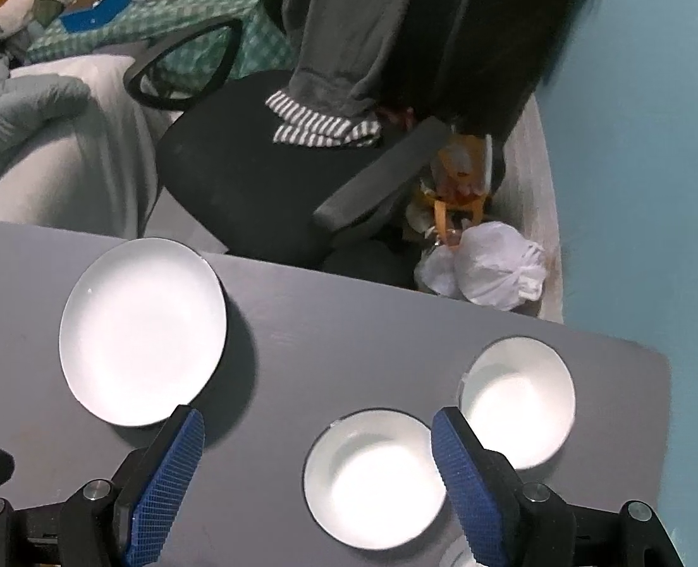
**What's the range from the camera to pixel (124, 40)? Reply in plain English.**
Pixel (124, 40) sits about 111.2 centimetres away.

**What's the straight distance from pixel (603, 366) over to pixel (428, 476)? Reply in plain English.**
approx 23.7 centimetres

**does pixel (6, 129) exceed 50 centimetres in distance from the camera**
Yes

**How far off is pixel (428, 476) from whoever took this picture? Reply in plain English.**
It's about 28.3 centimetres away.

**distance from camera to pixel (603, 366)? Reply in plain English.**
That's 35.6 centimetres.

**Say the depth of pixel (594, 381). Reply in plain English.**
35.0 centimetres or so.

